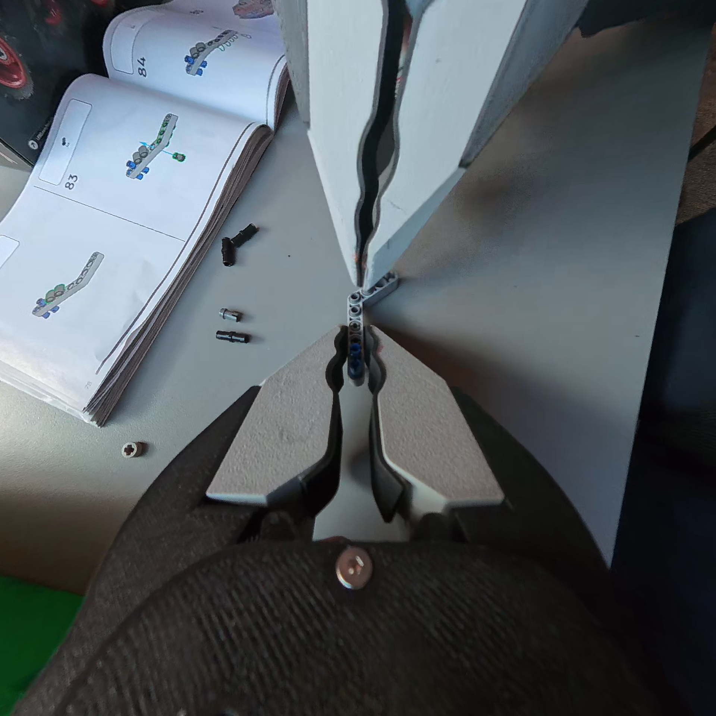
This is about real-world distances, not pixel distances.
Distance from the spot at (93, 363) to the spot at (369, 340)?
A string stretched from the spot at (369, 340) to the spot at (93, 363) would measure 5.5 in.
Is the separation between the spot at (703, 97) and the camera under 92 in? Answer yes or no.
yes
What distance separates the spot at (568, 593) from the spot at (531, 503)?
The distance separating the spot at (568, 593) and the spot at (531, 503) is roughly 0.6 in.
